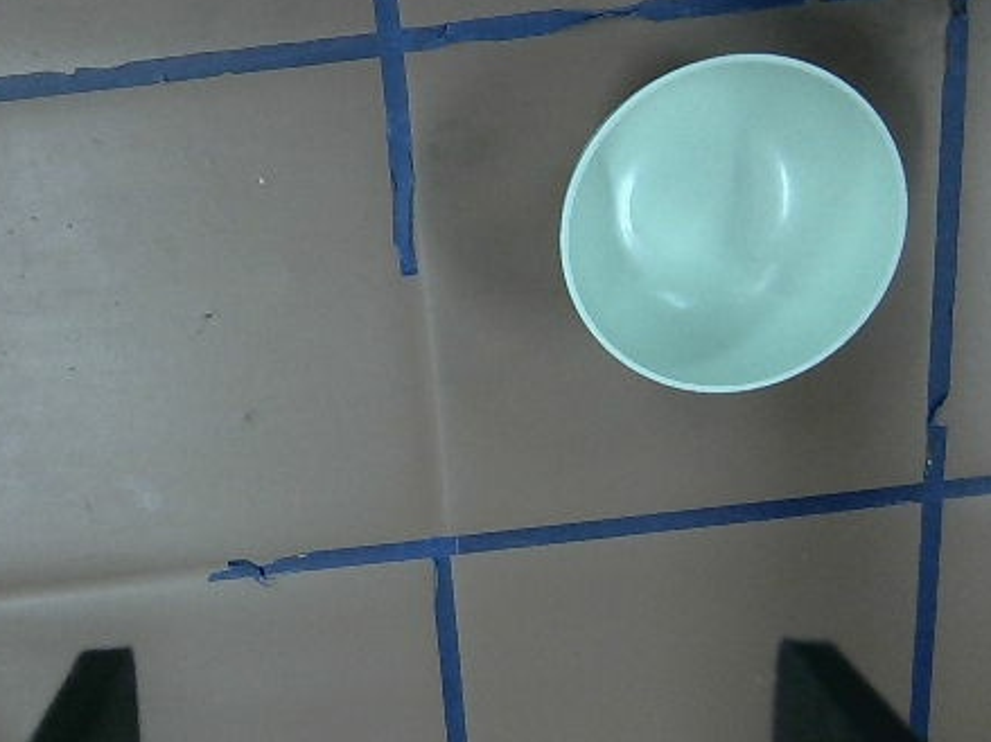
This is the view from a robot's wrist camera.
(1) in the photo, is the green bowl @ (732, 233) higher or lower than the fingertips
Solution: higher
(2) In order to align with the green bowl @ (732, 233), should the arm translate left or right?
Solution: right
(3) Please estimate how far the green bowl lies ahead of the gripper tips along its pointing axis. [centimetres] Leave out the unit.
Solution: 30.2
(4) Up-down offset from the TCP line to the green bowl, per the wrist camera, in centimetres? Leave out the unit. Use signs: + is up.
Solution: +5.6
